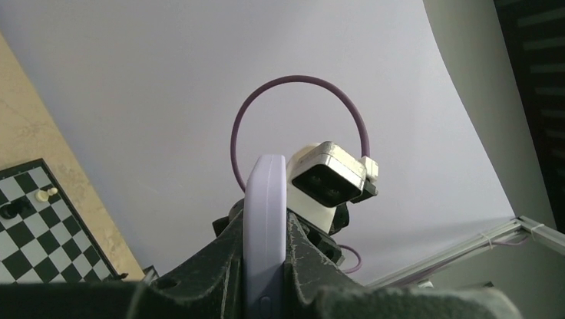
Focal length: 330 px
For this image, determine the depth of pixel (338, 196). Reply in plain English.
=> 9.6 inches.
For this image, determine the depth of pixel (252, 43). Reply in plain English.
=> 30.6 inches.
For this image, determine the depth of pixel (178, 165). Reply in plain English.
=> 31.9 inches.
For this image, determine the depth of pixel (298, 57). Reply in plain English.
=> 31.1 inches.
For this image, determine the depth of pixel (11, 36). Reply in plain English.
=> 29.1 inches.
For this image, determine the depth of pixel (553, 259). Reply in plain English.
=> 93.2 inches.
